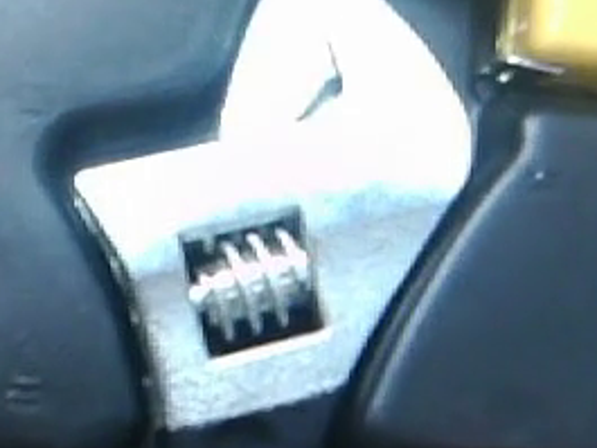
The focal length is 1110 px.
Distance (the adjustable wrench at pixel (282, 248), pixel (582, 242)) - 4 centimetres
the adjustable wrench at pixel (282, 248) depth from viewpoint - 14 centimetres
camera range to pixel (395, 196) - 14 centimetres
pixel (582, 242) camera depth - 15 centimetres
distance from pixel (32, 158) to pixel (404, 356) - 5 centimetres
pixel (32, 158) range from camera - 14 centimetres
